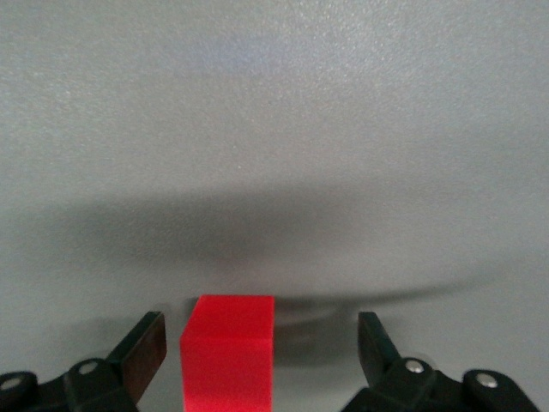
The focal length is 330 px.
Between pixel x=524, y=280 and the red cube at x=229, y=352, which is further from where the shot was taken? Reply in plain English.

Looking at the red cube at x=229, y=352 and pixel x=524, y=280, the one further back is pixel x=524, y=280.

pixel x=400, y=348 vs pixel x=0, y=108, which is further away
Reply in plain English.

Between pixel x=0, y=108 and pixel x=400, y=348, the one that lies farther from the camera is pixel x=400, y=348.

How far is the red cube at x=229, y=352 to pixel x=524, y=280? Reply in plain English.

Taking depth into account, the red cube at x=229, y=352 and pixel x=524, y=280 are 13.5 centimeters apart.

